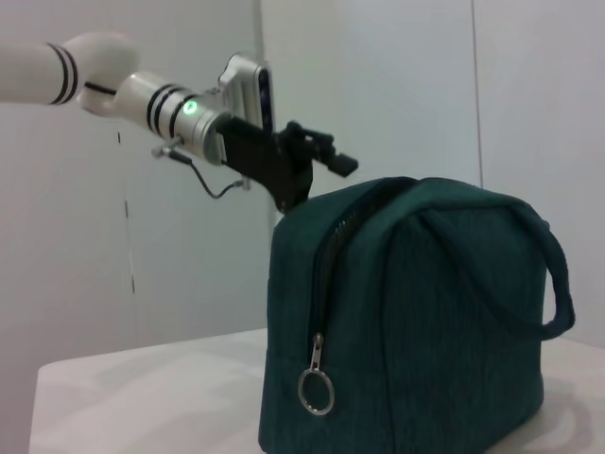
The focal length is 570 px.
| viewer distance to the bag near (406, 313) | 0.365 m |
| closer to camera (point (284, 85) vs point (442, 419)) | point (442, 419) |
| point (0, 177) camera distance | 1.252 m |
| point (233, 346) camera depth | 0.766 m |
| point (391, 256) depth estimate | 0.360 m |
